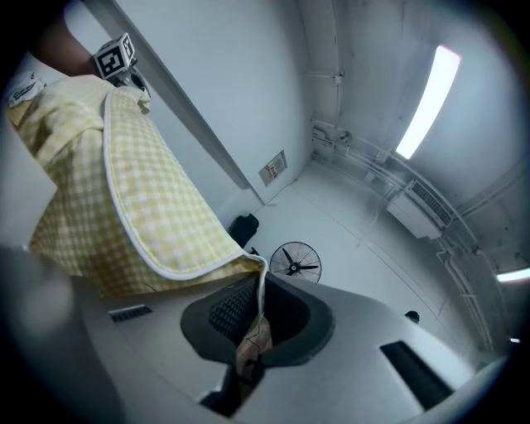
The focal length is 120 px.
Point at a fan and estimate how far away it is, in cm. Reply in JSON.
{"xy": [295, 258], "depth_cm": 184.7}
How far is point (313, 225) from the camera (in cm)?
222.7
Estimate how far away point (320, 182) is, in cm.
247.2
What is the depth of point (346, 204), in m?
2.166
